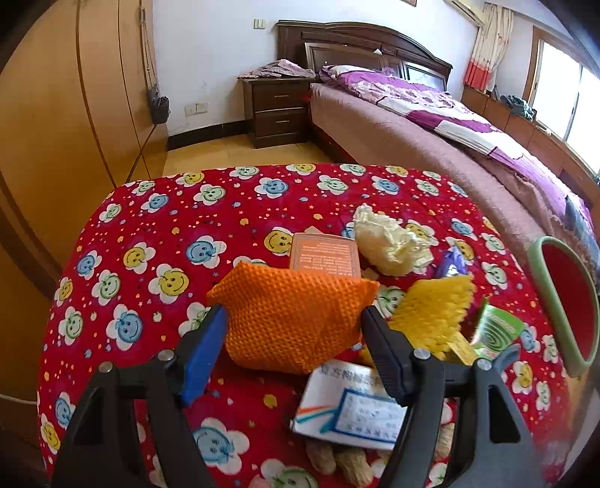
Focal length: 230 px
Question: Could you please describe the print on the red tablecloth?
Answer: Flowers with smiley faces

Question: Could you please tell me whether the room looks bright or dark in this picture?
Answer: Bright, with daylight

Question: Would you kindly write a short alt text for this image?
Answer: A two-fingered gripper holds an orange textured cloth above a cluttered table in a bedroom.

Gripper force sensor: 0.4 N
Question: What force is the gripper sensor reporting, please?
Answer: 0.4 N

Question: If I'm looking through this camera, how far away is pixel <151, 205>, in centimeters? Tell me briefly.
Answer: Somewhere near 23.9 cm.

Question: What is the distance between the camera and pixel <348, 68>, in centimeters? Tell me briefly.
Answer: It's 119.5 cm away.

